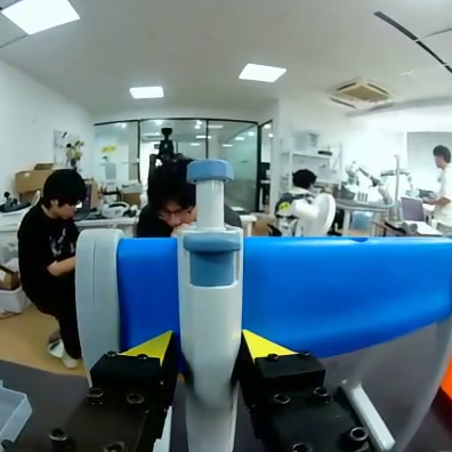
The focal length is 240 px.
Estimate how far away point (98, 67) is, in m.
2.534
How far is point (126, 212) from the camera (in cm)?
161.6
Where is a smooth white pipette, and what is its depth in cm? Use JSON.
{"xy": [210, 321], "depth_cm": 8.2}
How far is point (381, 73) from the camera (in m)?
1.946
